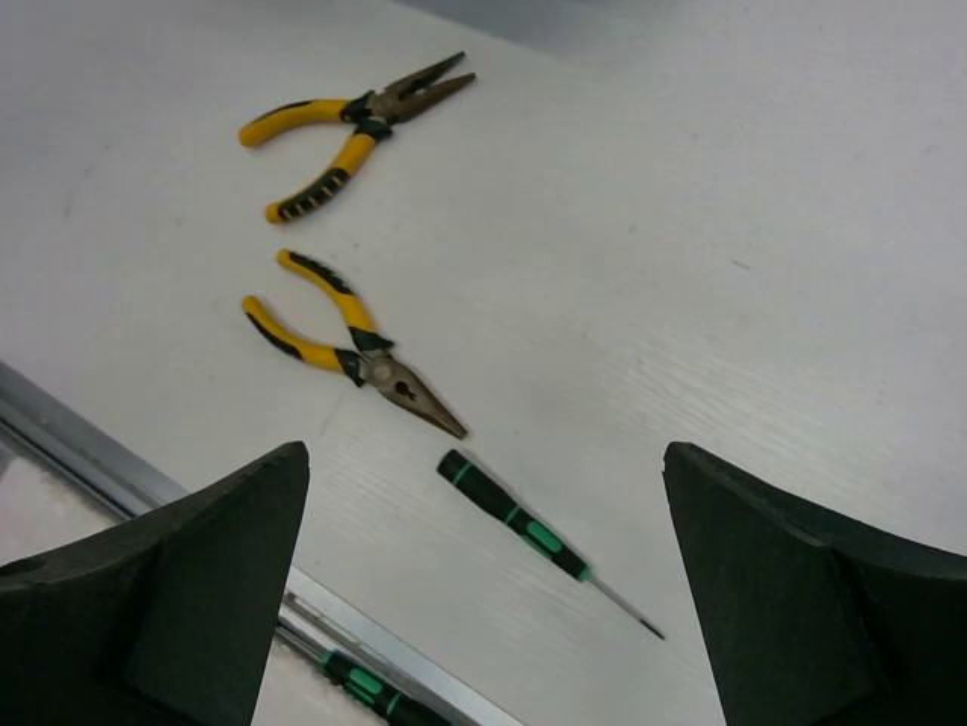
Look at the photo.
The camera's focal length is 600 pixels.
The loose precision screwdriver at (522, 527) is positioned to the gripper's right.
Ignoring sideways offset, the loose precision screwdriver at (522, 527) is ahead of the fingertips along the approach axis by 6.5 cm.
